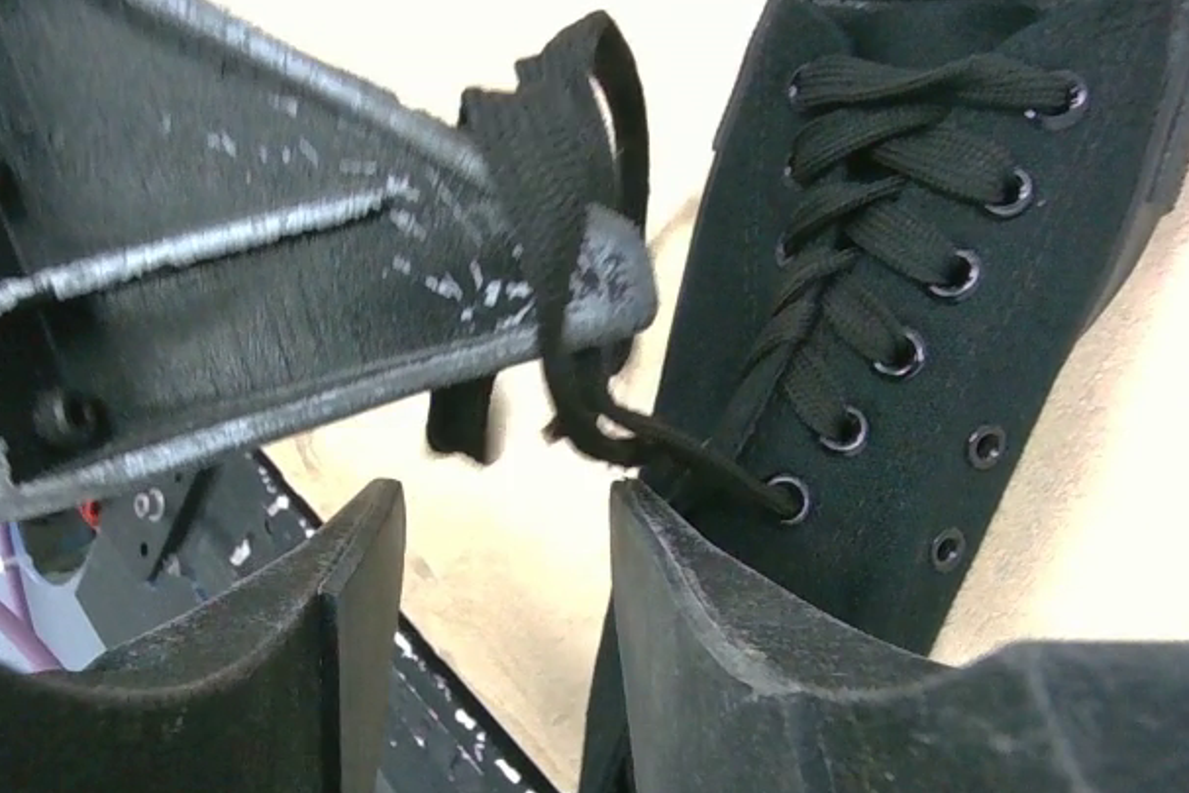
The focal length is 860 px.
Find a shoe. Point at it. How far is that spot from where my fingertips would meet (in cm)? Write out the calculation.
Where the fingertips would meet: pixel (504, 498), depth ≈ 15.0 cm
Shoe: pixel (958, 136), depth ≈ 14.7 cm
Forward = object depth - fingertip depth = 14.7 - 15.0 = -0.3 cm
Right of the fingertips ≈ 7.9 cm
Down from the fingertips ≈ -6.3 cm
Straight-line distance = √(forward² + right² + down²) = √((-0.3)² + 7.9² + (-6.3)²) = 10.1 cm
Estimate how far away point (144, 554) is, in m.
0.362
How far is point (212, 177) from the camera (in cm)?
10.0
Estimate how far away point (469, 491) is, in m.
0.272
